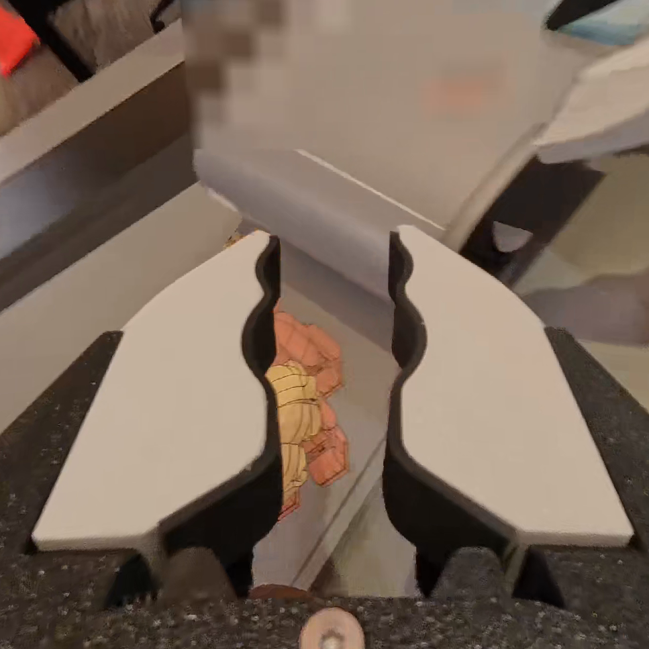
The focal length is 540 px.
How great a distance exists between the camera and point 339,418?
0.195m

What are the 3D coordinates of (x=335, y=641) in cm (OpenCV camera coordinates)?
(0.1, 3.0, 5.5)

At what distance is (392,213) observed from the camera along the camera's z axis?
0.531ft

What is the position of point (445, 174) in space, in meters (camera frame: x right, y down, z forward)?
(0.037, -0.047, 0.159)

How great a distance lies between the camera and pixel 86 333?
275 mm

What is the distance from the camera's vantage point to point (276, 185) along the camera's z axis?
18.7 cm

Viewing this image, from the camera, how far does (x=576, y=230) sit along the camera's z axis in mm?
196

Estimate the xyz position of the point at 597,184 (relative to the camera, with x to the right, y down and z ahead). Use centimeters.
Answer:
(10.5, -5.5, 20.0)

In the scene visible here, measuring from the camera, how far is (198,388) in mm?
84

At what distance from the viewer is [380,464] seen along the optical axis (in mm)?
181

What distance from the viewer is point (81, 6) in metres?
2.859

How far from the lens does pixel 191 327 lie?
95 mm
